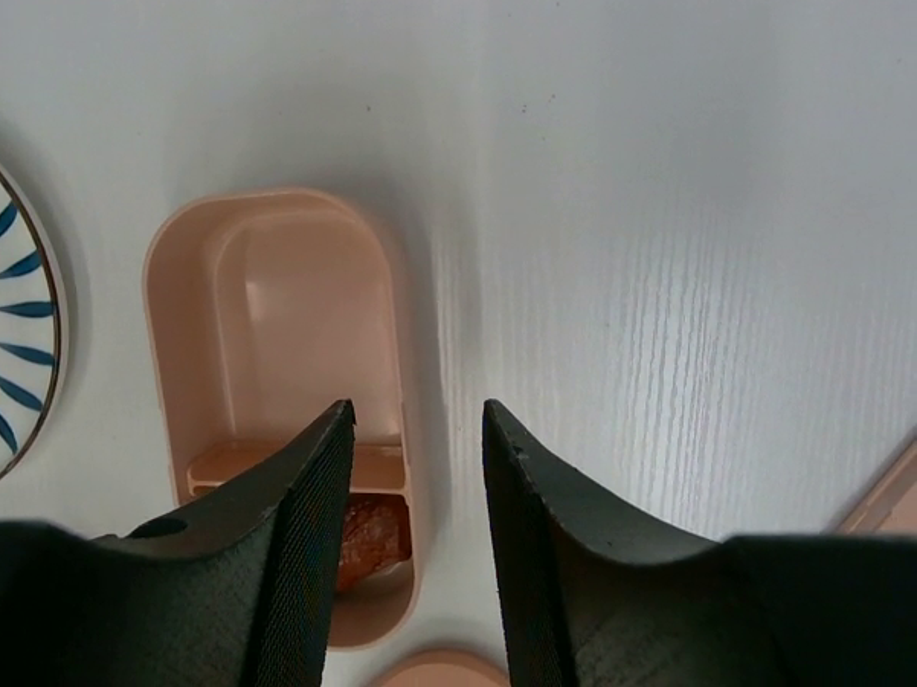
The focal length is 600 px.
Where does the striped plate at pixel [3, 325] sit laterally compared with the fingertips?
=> Left: 8.0 inches.
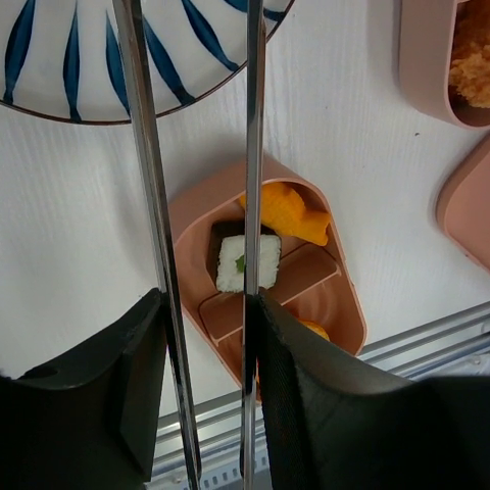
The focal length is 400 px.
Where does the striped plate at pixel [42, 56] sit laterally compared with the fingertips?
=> Left: 2.9 inches.
